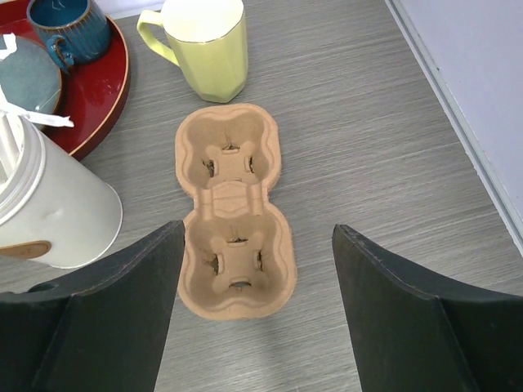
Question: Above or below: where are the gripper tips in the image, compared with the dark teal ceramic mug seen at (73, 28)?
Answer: below

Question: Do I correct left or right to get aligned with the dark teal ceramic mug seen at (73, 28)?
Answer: left

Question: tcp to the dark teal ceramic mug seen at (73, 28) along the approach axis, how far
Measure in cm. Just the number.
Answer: 32.1

